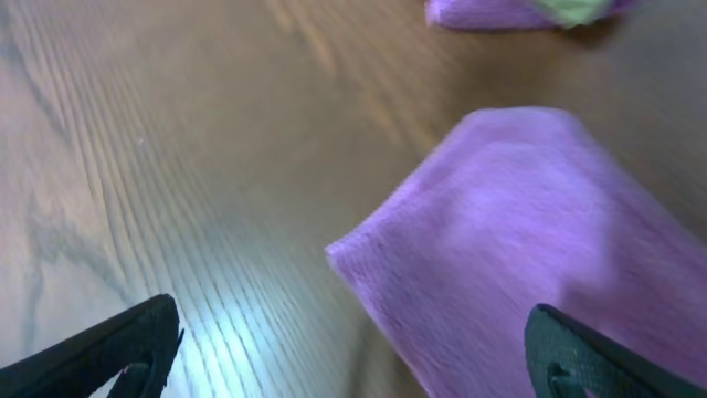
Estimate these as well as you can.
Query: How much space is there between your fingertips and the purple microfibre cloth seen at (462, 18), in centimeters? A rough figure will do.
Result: About 22 cm.
